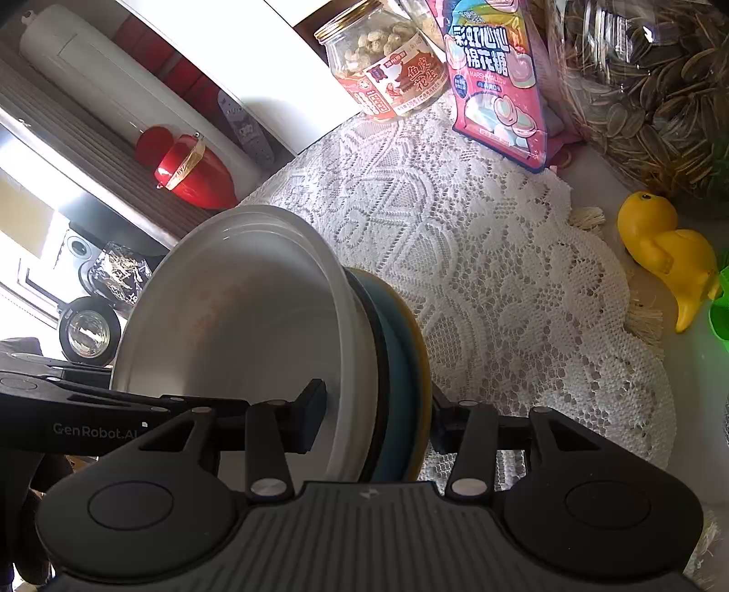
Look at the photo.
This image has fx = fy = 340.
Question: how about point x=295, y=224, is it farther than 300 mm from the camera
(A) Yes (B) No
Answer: (B) No

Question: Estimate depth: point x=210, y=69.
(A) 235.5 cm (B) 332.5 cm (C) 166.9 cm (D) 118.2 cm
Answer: (D) 118.2 cm

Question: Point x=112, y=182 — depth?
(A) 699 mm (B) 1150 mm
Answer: (B) 1150 mm

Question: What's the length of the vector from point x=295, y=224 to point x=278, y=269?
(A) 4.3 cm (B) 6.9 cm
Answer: (A) 4.3 cm

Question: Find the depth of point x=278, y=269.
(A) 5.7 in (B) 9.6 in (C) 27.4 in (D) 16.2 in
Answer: (A) 5.7 in

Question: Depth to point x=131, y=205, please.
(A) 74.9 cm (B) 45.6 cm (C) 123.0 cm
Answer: (C) 123.0 cm

